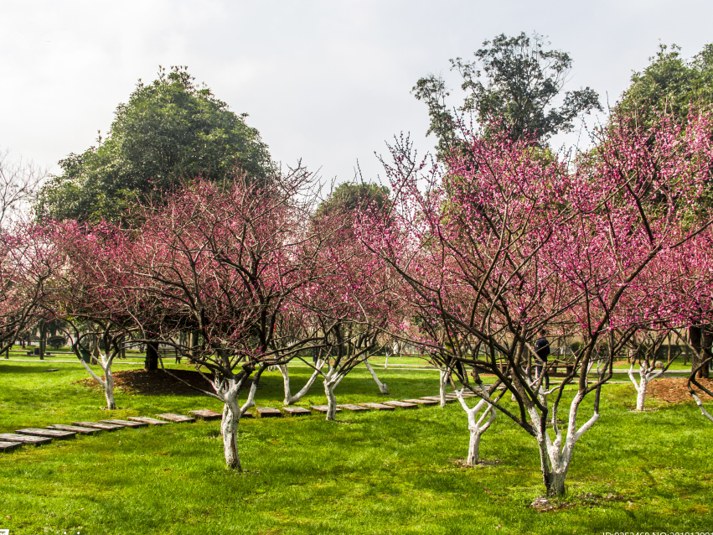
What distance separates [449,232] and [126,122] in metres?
21.0

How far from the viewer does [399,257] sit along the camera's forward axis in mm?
11988

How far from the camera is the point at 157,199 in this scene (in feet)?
77.0

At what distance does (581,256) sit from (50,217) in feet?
78.4

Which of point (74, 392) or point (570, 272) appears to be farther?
point (74, 392)

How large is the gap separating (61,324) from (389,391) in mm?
32585

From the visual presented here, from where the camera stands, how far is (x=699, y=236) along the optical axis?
12.9 m

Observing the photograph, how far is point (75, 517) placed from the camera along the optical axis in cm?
645

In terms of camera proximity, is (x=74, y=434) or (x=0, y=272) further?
(x=0, y=272)

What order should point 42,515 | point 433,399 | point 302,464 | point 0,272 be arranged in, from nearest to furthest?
1. point 42,515
2. point 302,464
3. point 0,272
4. point 433,399

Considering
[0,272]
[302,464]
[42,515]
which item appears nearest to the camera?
[42,515]

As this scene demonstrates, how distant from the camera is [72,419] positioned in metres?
13.2

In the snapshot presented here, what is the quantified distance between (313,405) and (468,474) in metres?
7.67

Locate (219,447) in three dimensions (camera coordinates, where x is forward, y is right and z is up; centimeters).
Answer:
(1028, -255, -335)

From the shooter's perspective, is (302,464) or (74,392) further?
(74,392)

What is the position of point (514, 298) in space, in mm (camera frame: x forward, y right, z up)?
(8242, 2363, -459)

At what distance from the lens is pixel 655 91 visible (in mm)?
24338

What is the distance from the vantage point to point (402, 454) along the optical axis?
10333 millimetres

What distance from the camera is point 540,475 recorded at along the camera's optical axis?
8887 mm

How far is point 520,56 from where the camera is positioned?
109 feet

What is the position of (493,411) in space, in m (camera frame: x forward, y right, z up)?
(9.48, 2.36, -2.48)

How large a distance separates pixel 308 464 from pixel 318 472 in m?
0.40

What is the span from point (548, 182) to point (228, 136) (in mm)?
20821
